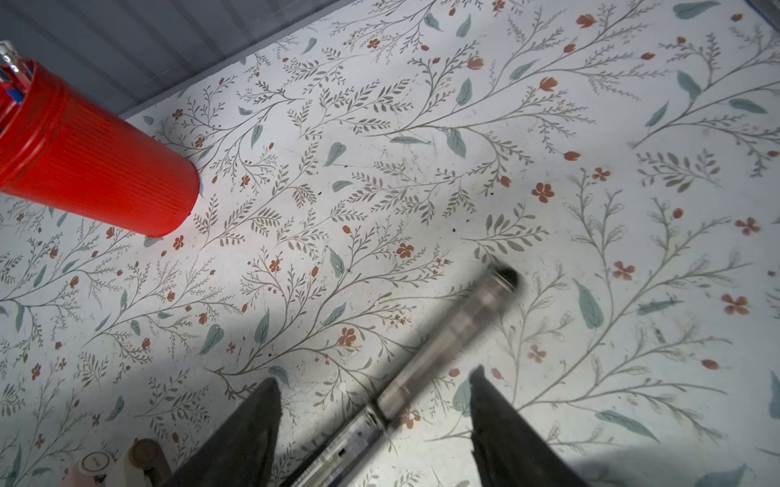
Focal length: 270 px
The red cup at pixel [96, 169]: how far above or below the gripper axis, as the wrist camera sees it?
up: 2.6 cm
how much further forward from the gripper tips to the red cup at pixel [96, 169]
roughly 19.4 cm
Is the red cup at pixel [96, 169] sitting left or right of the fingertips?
left
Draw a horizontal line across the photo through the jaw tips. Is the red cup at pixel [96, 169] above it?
yes
